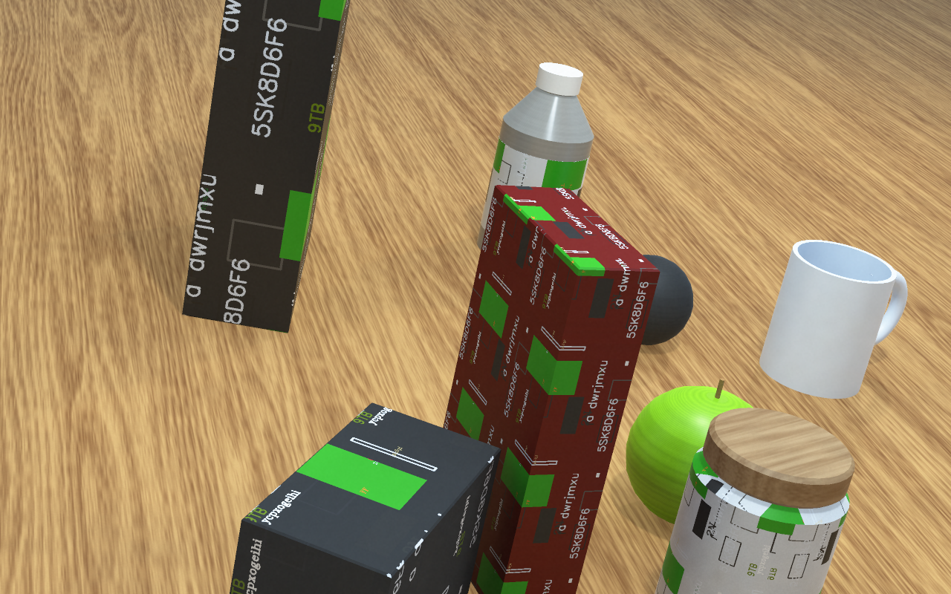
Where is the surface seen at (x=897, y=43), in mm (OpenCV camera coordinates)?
(540, -324, 2068)

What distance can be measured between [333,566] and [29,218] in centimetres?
49.6

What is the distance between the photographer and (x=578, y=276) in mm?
647

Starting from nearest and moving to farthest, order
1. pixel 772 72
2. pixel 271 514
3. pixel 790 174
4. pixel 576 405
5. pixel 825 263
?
pixel 271 514 → pixel 576 405 → pixel 825 263 → pixel 790 174 → pixel 772 72

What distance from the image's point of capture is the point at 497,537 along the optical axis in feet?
2.33

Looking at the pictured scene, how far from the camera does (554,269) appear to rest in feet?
2.18

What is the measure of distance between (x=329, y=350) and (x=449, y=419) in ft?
0.60

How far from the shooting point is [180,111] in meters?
1.26

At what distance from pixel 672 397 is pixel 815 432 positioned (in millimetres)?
99

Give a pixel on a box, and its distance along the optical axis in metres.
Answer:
[547,379], 0.669 metres

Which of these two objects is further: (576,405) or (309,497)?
(576,405)

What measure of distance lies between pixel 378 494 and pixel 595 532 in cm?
18.8

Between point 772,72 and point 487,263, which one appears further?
point 772,72

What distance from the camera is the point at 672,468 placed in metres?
0.79

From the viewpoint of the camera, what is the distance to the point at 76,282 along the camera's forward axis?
0.94 m

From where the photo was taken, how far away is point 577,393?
672 millimetres

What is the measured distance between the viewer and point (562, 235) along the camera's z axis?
0.68 m

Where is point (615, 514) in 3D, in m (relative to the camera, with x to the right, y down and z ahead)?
(0.071, 0.110, 0.818)
